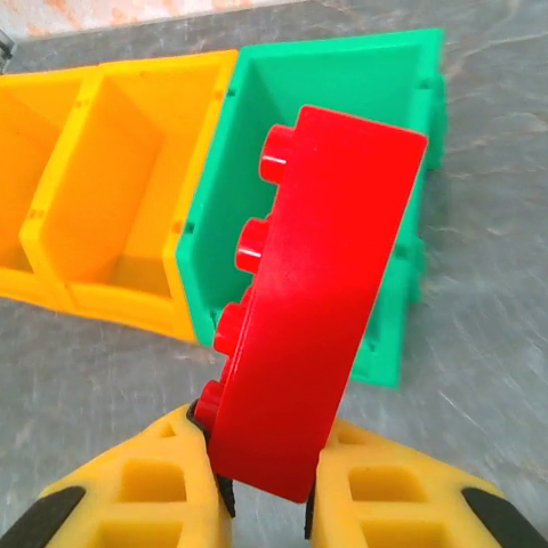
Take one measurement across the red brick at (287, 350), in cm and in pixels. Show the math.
Actual size ≈ 6.3 cm
Edge pixels: (250, 484), (353, 116)
Apparent size = √((353 - 250)² + (484 - 116)²) = 382 px
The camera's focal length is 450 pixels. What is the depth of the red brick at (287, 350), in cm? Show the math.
Distance from the camera = focal length × actual size / apparent size = 450 × 6.3 / 382 = 7.4 cm
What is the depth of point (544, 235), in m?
0.25
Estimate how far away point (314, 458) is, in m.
0.07
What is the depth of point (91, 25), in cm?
51.7
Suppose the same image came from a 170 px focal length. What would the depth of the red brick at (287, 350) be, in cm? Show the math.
Distance from the camera = focal length × actual size / apparent size = 170 × 6.3 / 382 = 2.8 cm
